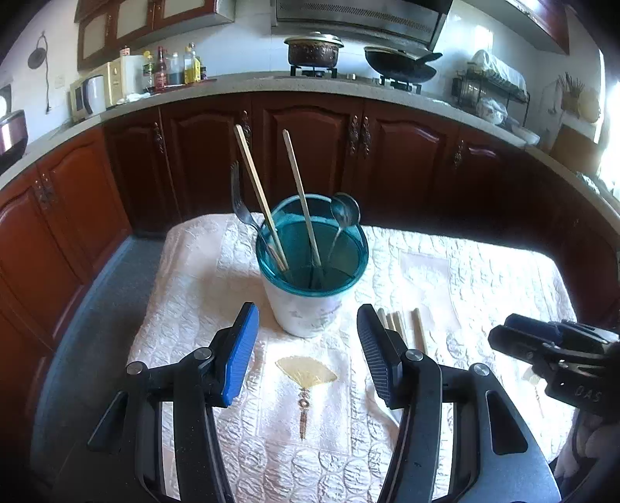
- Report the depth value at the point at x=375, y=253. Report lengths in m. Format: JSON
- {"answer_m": 0.373}
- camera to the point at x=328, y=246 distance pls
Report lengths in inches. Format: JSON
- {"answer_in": 11.5}
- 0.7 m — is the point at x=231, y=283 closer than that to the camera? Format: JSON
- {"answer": true}
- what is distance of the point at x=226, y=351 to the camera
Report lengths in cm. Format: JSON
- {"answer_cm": 8.1}
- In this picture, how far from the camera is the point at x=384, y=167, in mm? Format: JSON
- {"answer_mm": 859}
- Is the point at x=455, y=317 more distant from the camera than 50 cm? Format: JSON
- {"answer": false}
